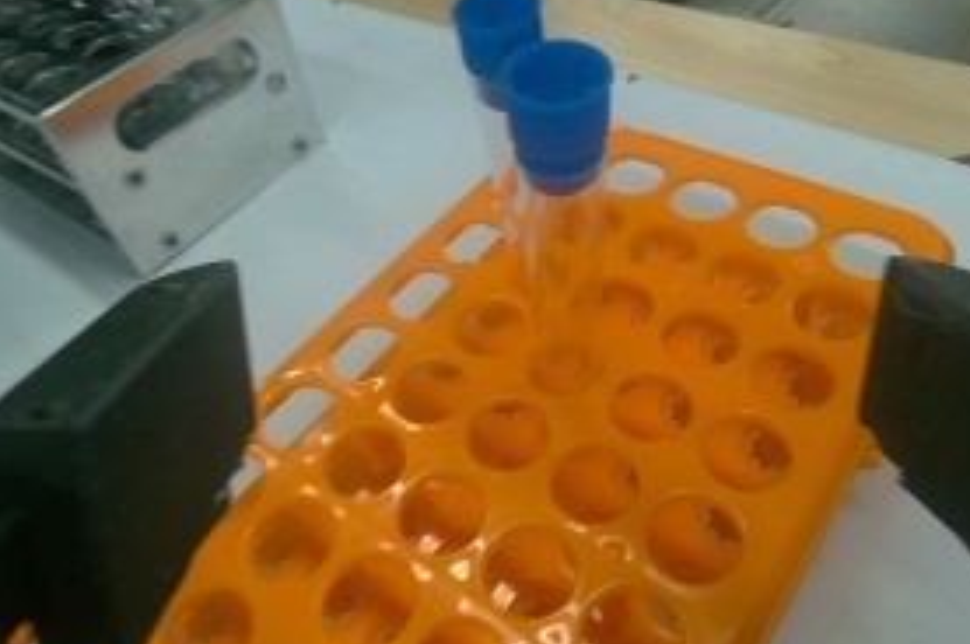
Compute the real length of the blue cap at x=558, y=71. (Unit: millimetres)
About 23 mm
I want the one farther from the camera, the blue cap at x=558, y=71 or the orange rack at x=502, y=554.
The orange rack
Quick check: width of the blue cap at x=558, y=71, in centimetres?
About 1.4 cm
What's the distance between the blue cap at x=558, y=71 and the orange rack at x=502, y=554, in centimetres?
About 9.2 cm
